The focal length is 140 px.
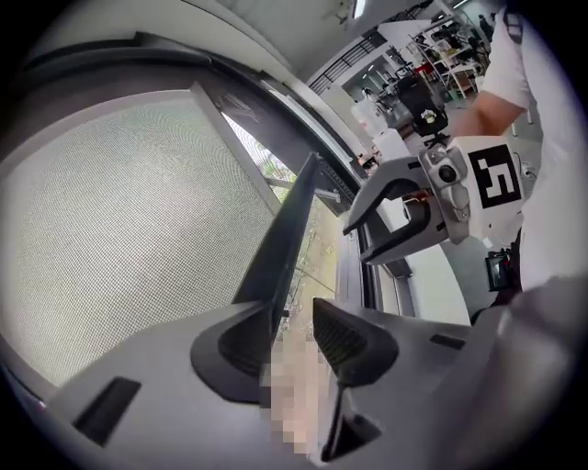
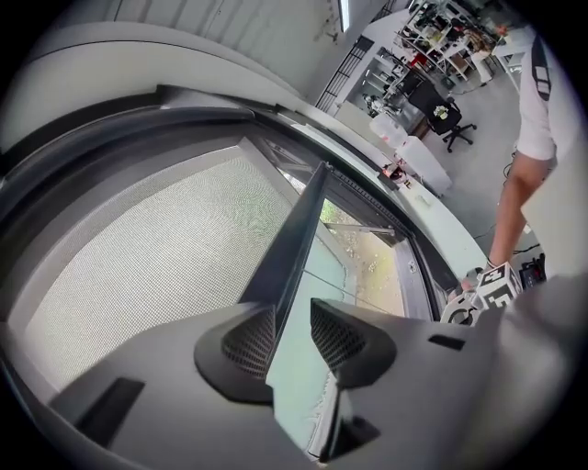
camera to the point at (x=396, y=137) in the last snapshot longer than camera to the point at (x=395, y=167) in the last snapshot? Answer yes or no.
no
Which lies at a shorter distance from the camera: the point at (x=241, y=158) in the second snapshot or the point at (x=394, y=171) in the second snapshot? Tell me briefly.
Going with the point at (x=241, y=158) in the second snapshot.
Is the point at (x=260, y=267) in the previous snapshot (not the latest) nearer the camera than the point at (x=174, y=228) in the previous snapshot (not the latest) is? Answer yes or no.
yes
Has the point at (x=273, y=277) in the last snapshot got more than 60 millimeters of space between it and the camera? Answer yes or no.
yes
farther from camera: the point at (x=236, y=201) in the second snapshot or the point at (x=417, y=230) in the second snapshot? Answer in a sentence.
The point at (x=417, y=230) in the second snapshot sits farther back.
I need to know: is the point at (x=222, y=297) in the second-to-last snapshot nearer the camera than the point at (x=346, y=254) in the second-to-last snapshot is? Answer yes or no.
yes
